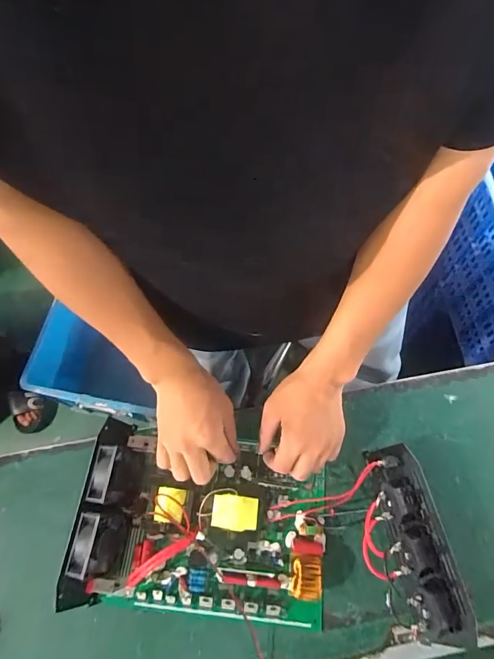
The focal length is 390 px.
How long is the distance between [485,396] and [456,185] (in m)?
0.321

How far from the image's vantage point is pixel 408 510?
0.408 meters

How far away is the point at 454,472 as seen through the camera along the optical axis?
46.7 cm

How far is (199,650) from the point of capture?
0.412 m

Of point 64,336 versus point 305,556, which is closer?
point 305,556

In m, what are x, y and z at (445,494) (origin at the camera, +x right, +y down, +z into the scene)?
(0.232, 0.193, 0.459)

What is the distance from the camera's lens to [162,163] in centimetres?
32.0

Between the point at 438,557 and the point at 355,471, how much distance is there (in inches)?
4.69

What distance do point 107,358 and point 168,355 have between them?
1.050m

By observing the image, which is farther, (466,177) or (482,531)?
(482,531)

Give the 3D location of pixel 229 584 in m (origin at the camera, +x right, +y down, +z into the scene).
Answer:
(-0.019, 0.272, 0.417)

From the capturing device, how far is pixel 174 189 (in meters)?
0.337

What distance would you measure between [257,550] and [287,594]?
51 millimetres

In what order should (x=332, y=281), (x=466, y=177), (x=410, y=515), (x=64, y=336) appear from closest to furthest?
(x=466, y=177)
(x=332, y=281)
(x=410, y=515)
(x=64, y=336)

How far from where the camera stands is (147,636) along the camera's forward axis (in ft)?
1.365

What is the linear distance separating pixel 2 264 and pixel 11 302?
0.622 feet

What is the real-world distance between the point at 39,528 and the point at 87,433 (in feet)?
2.886

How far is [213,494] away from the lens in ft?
1.423

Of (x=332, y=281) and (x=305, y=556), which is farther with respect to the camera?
(x=305, y=556)

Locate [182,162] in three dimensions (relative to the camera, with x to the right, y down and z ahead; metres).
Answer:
(-0.054, -0.140, 0.328)

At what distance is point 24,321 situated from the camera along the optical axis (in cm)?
146.4

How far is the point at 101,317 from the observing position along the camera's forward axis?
1.245ft

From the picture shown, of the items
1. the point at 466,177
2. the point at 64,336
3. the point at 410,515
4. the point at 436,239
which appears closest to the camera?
the point at 466,177
